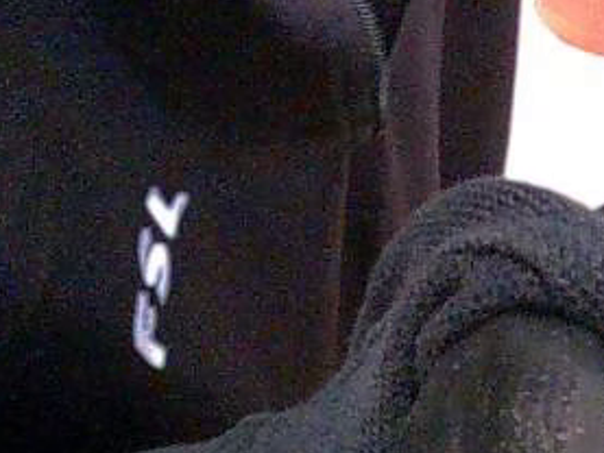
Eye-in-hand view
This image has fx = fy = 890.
Depth of the surface at (267, 438) from the viewer?
A) 57 mm
B) 105 mm
C) 30 mm
-> B
Depth of the surface at (554, 314) from the viewer?
A) 30 mm
B) 67 mm
-> B
Depth of the surface at (435, 282) from the viewer?
A) 191 mm
B) 118 mm
C) 72 mm
-> C
Depth of the surface at (421, 329) from the viewer?
A) 73 mm
B) 37 mm
-> A
Depth of the surface at (454, 240) from the viewer?
A) 35 mm
B) 106 mm
C) 73 mm
D) 50 mm
-> C
Depth of the surface at (530, 223) from the viewer?
A) 155 mm
B) 70 mm
C) 104 mm
-> B
the depth at the surface at (570, 57)?
A) 534 mm
B) 939 mm
-> B
